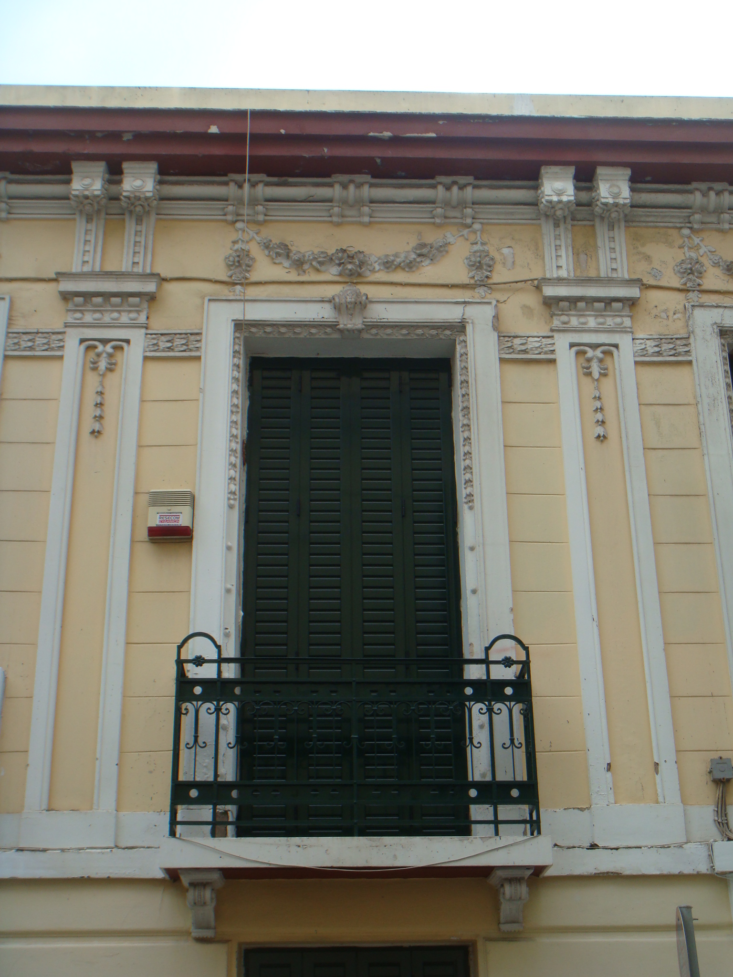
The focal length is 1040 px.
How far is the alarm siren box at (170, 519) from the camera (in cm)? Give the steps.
Endpoints: (172, 490), (172, 541)
Physical size: about 32.8 cm
Apparent size = 541 - 490 = 51 px
Depth = focal length * physical size / apparent size = 1040 * 32.8 / 51 = 668.9 cm
